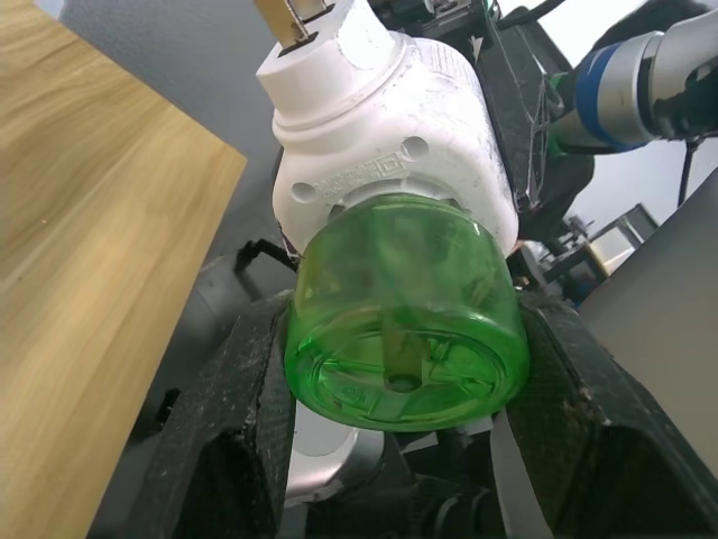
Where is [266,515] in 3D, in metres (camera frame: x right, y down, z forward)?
(-0.013, 0.038, 0.066)

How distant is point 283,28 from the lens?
8.1cm

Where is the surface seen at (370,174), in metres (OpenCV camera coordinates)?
(0.003, -0.018, 0.090)

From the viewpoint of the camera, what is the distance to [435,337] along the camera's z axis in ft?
0.229

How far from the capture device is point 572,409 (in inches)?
2.45

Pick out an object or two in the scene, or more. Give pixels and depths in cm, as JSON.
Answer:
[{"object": "bottle", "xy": [404, 319], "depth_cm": 6.7}]

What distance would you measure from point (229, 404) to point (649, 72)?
0.886 ft

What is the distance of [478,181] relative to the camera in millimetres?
94

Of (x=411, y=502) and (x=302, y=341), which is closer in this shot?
(x=302, y=341)

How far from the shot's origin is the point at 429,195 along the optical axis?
96mm

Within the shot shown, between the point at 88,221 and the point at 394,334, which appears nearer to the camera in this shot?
the point at 394,334

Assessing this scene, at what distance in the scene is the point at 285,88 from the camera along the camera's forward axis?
0.081m

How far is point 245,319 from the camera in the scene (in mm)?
75

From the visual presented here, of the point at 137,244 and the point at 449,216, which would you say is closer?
the point at 449,216

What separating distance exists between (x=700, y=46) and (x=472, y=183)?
0.683 ft

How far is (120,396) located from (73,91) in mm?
301

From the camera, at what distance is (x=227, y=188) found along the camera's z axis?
490 mm

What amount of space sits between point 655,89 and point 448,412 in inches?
9.25
